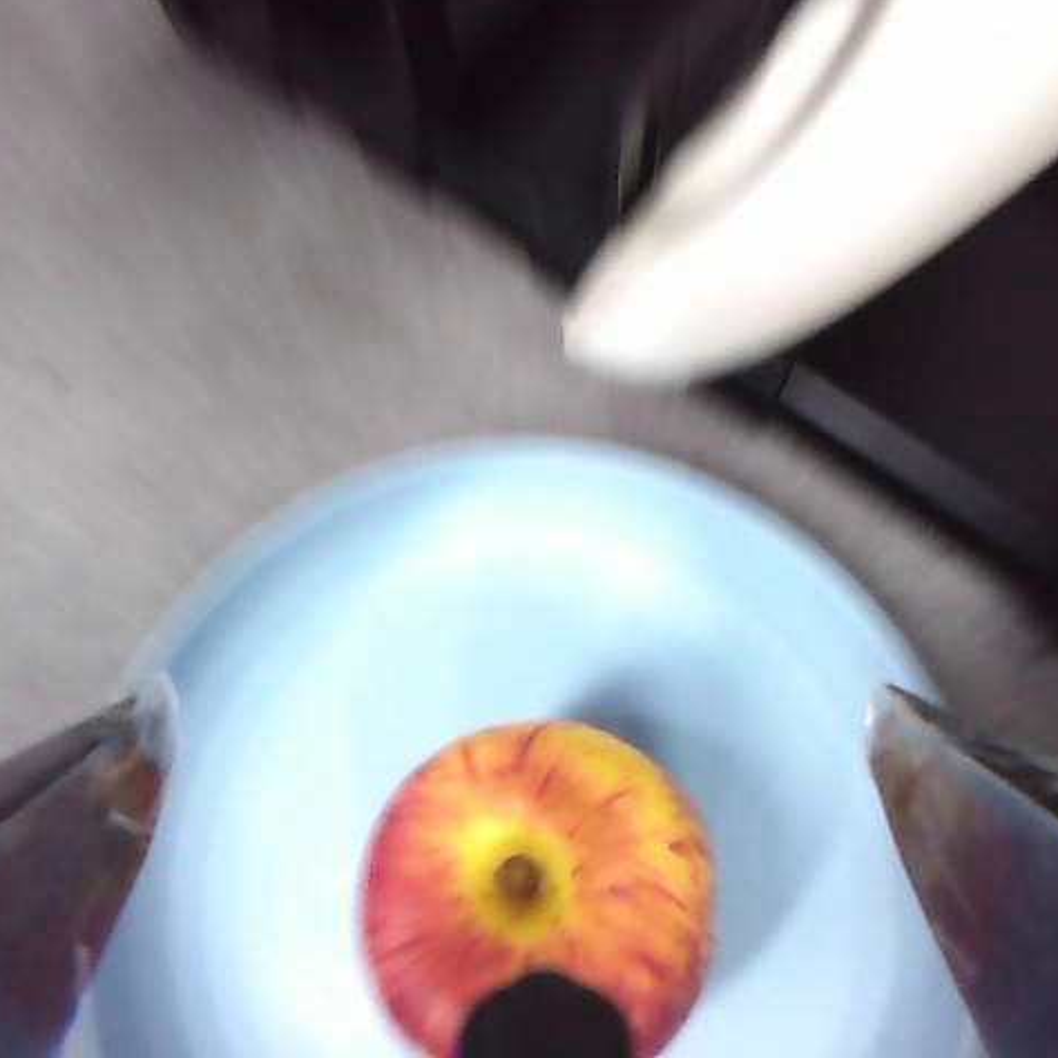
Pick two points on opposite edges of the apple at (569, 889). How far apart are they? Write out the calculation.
True size ≈ 6.1 cm
Edge pixels: (364, 889), (713, 889)
Size in pixels = 713 - 364 = 349 px
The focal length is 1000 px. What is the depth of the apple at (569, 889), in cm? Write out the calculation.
Distance from the camera = focal length * true size / size in pixels = 1000 * 6.1 / 349 = 17.5 cm
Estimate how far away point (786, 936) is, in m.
0.228
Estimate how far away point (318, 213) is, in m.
0.293
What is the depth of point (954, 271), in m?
0.263
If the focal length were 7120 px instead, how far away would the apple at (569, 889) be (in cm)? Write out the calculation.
Distance from the camera = focal length * true size / size in pixels = 7120 * 6.1 / 349 = 124.4 cm
